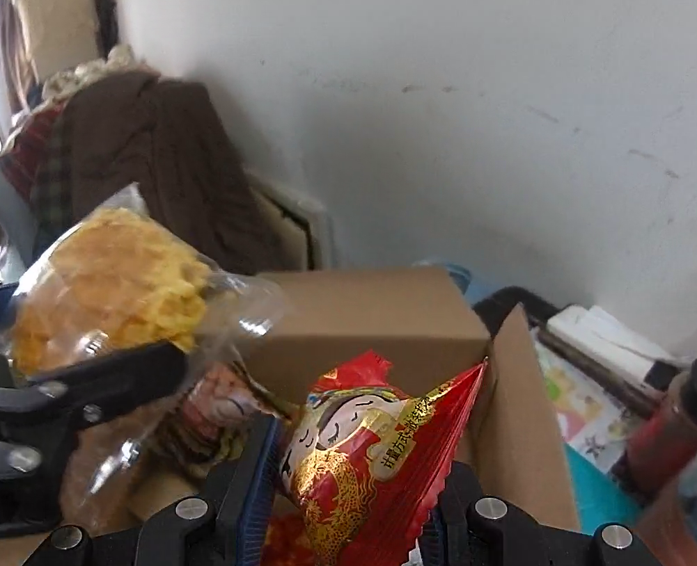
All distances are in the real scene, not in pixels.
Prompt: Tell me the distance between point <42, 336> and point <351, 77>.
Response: The distance is about 59.0 centimetres.

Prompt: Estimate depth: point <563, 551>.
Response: Looks like 6.3 centimetres.

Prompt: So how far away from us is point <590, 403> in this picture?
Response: About 32.4 centimetres from the camera.

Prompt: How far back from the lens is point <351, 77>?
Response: About 59.8 centimetres.

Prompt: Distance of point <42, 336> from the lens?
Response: Close to 12.1 centimetres.

